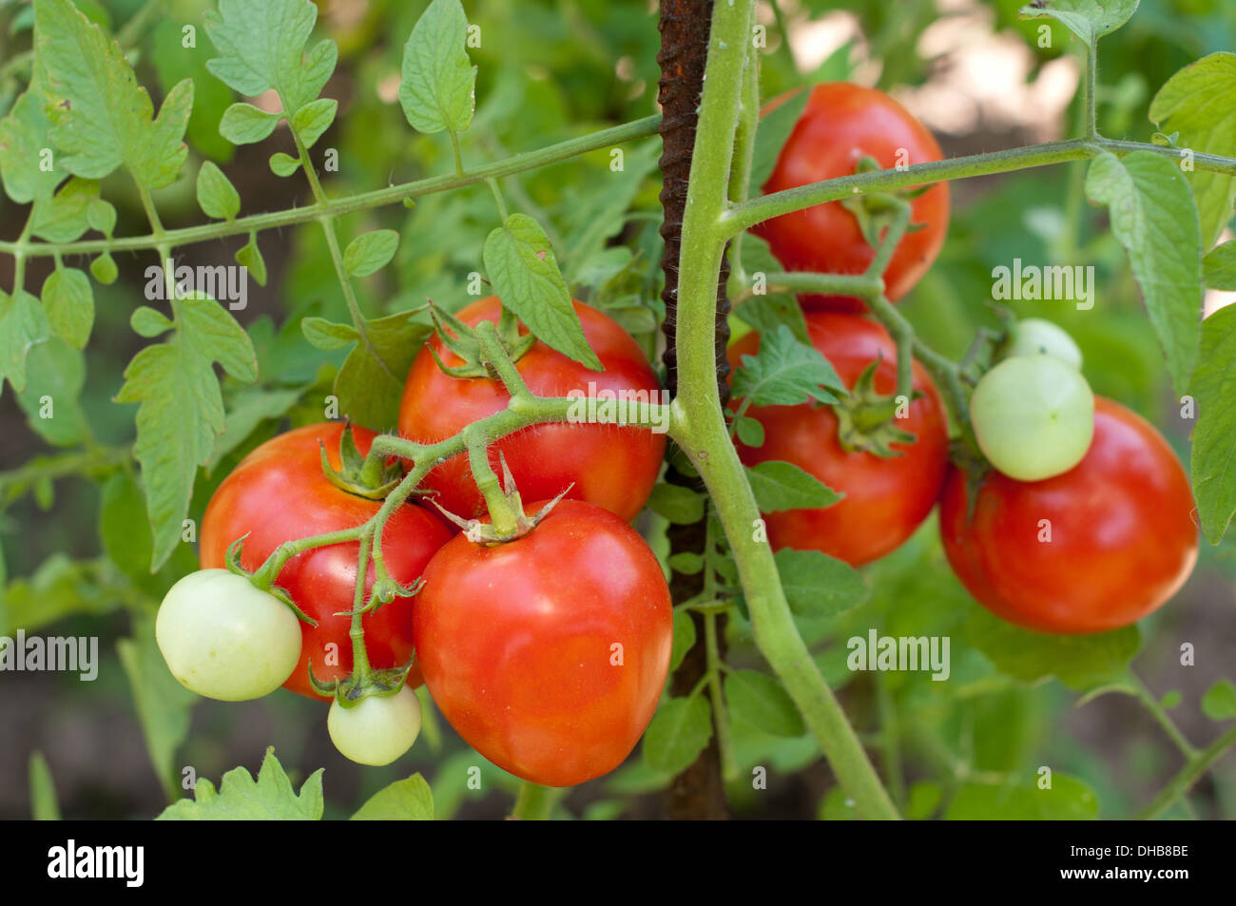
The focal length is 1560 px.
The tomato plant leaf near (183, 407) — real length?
It measures roughly 0.073 metres.
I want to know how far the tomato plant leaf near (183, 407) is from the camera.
It's roughly 0.414 metres from the lens.
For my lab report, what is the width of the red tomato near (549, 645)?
Around 0.063 metres, I'd say.
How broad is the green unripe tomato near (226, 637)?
It's about 0.036 metres across.
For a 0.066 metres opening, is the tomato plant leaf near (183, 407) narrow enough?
yep
